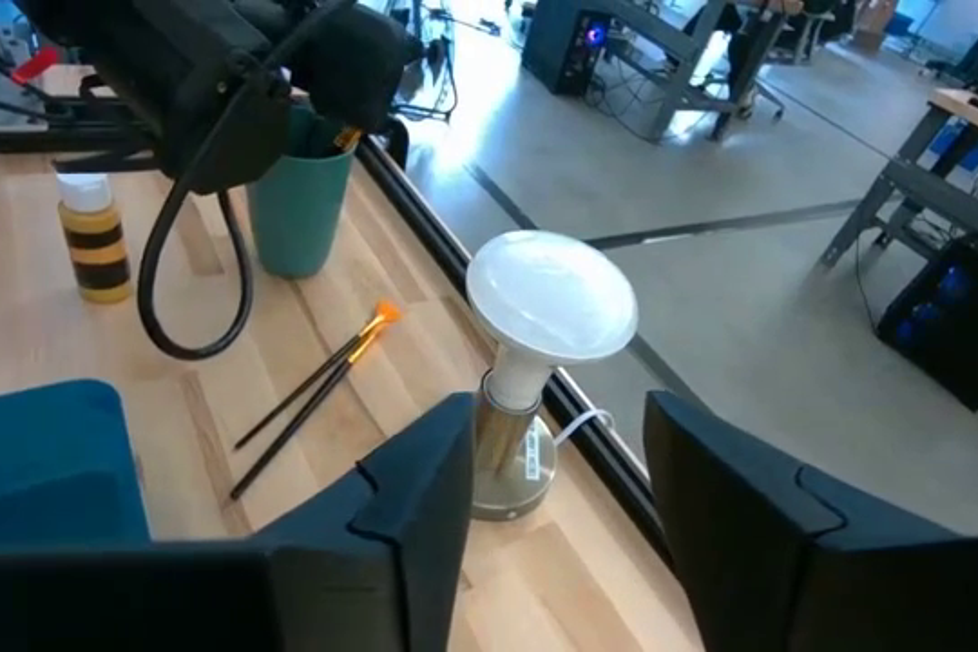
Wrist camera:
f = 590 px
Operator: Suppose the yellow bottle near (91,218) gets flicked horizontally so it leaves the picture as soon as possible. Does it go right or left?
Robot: left
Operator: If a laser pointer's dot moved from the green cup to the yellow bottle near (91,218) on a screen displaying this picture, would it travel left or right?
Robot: left
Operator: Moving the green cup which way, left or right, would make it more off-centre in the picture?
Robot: left
